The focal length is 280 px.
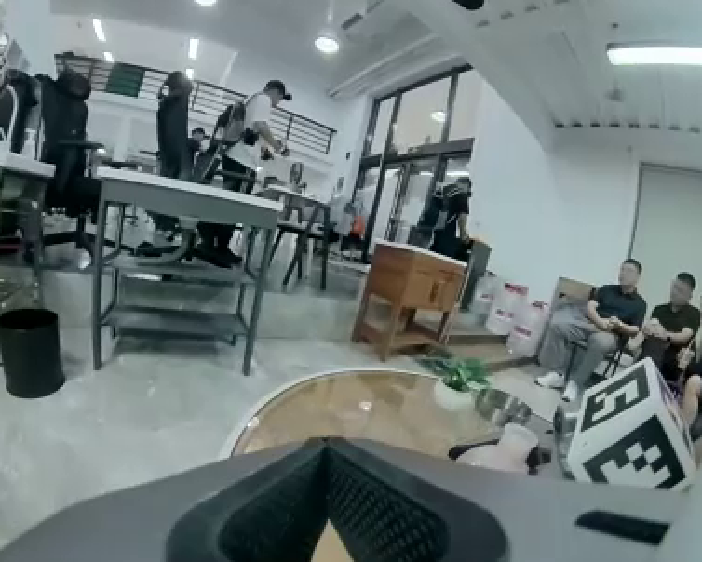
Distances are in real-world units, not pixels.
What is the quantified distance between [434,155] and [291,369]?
4842 mm

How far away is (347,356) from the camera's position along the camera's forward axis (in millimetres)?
1718

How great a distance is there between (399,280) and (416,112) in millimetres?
5111

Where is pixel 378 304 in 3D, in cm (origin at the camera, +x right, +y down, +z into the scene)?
(20.5, 16.9, 204.8)

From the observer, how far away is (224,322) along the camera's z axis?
1.270 m

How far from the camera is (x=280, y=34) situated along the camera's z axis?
5.043m

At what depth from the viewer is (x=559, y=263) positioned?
2.967 meters

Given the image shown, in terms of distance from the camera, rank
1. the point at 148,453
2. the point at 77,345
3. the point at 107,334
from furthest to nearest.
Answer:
the point at 107,334 → the point at 77,345 → the point at 148,453

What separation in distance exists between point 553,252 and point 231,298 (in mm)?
3488

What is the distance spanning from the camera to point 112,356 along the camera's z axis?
92.5cm

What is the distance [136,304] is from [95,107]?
6.480m

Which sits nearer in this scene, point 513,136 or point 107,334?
point 107,334

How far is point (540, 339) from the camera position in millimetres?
2507

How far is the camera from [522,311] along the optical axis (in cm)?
258.9

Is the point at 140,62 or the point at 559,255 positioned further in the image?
the point at 140,62

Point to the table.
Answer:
[356, 410]

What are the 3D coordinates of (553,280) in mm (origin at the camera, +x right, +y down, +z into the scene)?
(2399, -26, 2999)

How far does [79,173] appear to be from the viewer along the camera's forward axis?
3.388ft
